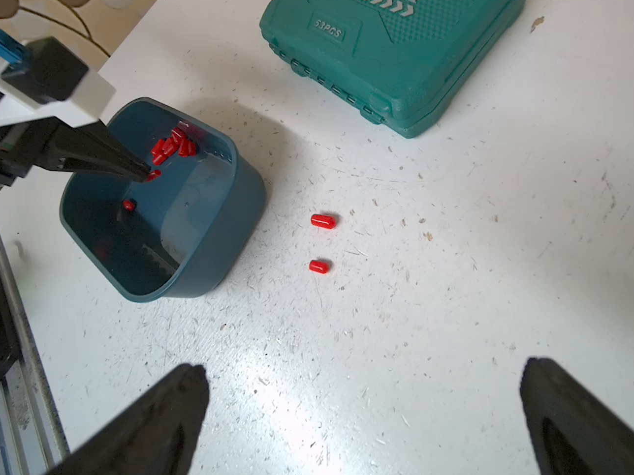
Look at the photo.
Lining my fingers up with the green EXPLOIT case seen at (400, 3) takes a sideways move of 4 cm to the right.
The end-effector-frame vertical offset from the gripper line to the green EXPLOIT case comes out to 10 cm up.
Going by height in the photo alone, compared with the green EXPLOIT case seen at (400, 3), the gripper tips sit lower.
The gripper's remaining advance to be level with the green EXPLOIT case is 29 cm.
